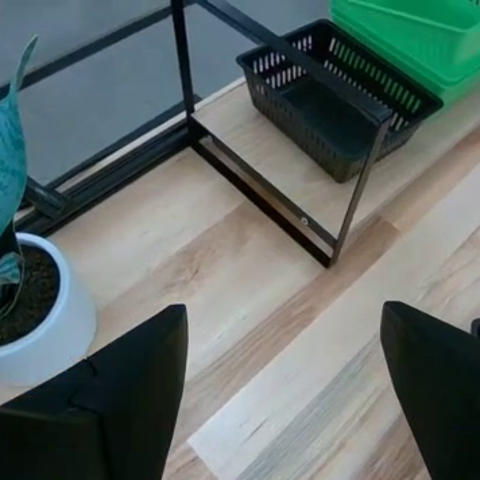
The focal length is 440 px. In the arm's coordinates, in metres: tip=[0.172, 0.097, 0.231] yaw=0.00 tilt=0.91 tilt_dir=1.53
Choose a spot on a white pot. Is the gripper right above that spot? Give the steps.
White pot: pixel (26, 362)
Going straight down, the gripper lands at: (242, 454)
Error right in the picture ≈ -0.151 m
Error up in the picture ≈ 0.052 m
Picture right, in the arm's axes = (cos(yaw), sin(yaw)) = (cos(0.00), sin(0.00)) = (1.000, 0.000)
Picture up, in the arm's axes = (-sin(yaw), cos(yaw)) = (0.000, 1.000)
Move = error right × picture right + error up × picture up = -0.151 × (1.000, 0.000) + 0.052 × (0.000, 1.000) = (-0.151, 0.052) m
New position = tip + move = (0.172, 0.097) + (-0.151, 0.052) = (0.021, 0.149) m
Distance to move = √((-0.151)² + 0.052²) = 0.160 m
Lined up (within 0.02 m)? 0.160 ≥ 0.02, so no
